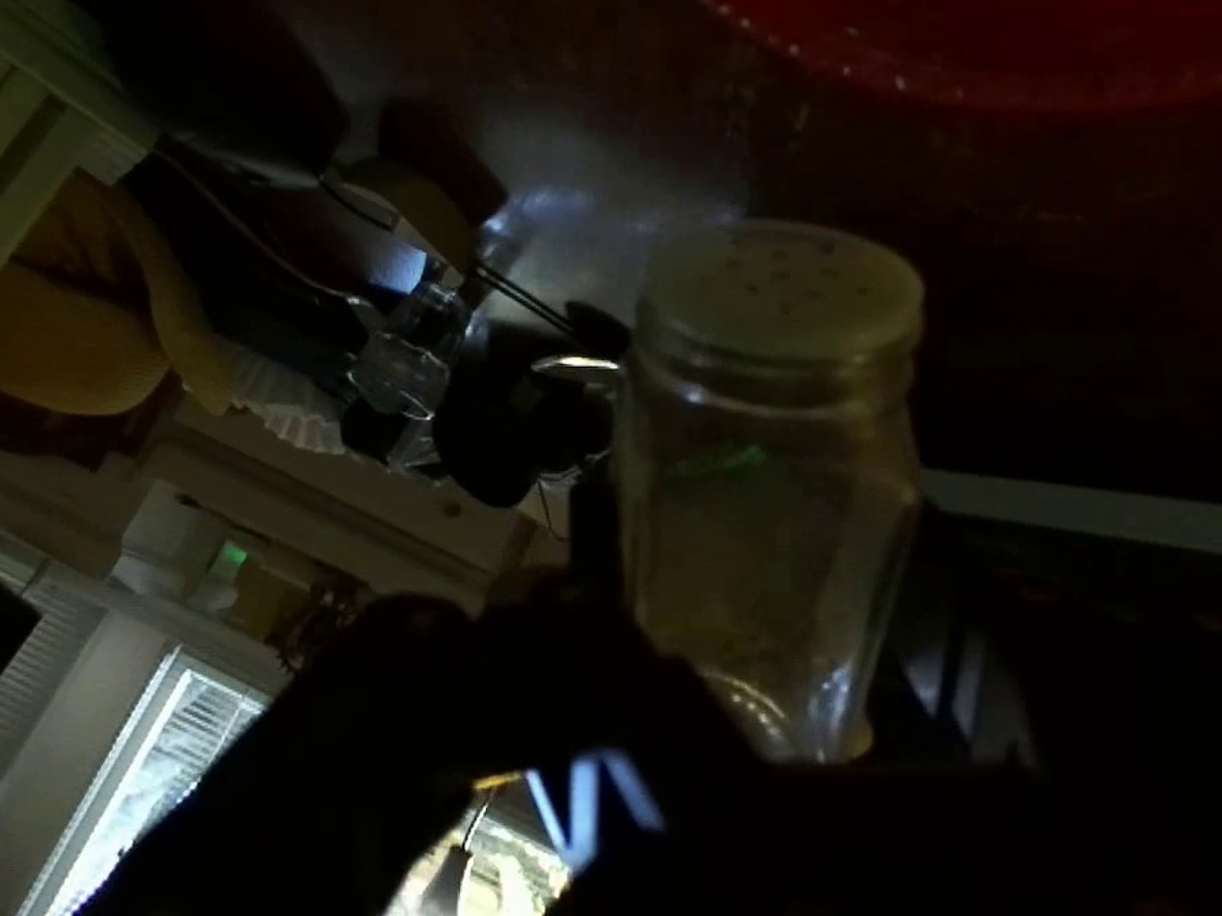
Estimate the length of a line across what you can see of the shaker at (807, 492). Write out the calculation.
True span ≈ 4.5 cm
Endpoints: (614, 484), (918, 498)
Span in the image = √((918 − 614)² + (498 − 484)²) = 304 px
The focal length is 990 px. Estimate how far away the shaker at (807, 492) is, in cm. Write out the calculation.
Depth = focal length × true span / span in the image = 990 × 4.5 / 304 = 14.7 cm
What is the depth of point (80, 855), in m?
2.366
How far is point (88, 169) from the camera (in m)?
0.501
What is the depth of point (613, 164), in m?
0.361
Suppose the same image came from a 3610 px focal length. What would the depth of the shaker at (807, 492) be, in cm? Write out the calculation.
Depth = focal length × true span / span in the image = 3610 × 4.5 / 304 = 53.4 cm
